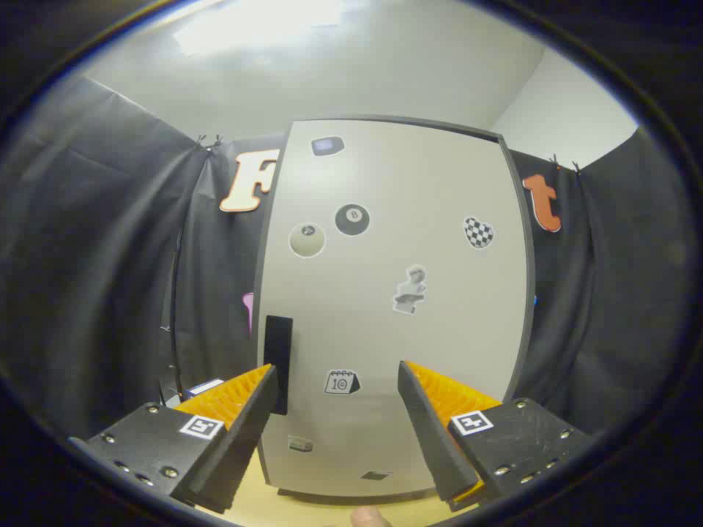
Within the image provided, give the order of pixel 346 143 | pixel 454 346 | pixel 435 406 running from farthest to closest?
pixel 346 143
pixel 454 346
pixel 435 406

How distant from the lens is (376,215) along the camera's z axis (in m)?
0.308

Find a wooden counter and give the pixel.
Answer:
(276, 509)

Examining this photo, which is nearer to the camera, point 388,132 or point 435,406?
point 435,406

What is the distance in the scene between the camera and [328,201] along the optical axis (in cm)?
31.6

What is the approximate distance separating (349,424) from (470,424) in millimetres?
261

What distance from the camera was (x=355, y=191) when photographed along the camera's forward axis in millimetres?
318

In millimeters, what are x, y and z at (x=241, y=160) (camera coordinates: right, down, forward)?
(-477, -529, 891)

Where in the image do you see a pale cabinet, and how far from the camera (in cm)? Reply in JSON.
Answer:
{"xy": [393, 307], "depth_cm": 28.1}

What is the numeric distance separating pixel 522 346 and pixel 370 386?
228 millimetres

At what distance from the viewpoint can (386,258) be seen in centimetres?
29.5

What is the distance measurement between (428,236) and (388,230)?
0.176ft

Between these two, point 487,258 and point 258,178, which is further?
point 258,178

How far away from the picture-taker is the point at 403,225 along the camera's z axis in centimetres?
30.4

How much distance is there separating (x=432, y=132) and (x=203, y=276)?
0.876 metres

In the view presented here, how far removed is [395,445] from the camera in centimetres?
24.1

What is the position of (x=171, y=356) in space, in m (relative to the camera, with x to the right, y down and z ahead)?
(-0.711, 0.419, 0.686)

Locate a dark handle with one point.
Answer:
(278,362)

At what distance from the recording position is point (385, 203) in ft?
1.024

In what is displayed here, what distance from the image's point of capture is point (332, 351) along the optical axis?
271 millimetres
